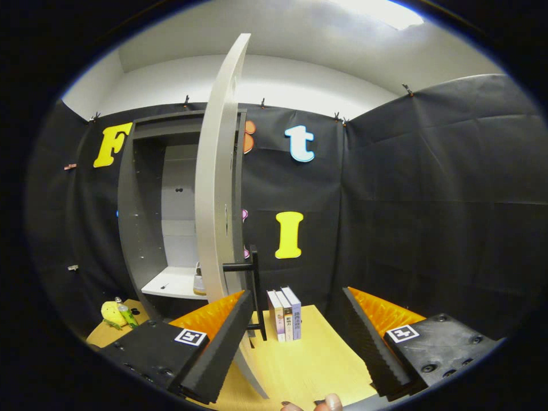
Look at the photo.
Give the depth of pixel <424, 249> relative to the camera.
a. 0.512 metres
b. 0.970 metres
a.
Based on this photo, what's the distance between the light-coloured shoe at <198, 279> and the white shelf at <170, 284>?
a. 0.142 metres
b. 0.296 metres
a.
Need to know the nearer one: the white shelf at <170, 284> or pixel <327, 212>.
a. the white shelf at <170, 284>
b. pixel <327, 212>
a.
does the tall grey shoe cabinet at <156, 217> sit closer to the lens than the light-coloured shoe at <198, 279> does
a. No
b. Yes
a.
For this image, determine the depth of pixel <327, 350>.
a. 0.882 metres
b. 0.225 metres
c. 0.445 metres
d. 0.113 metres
c.
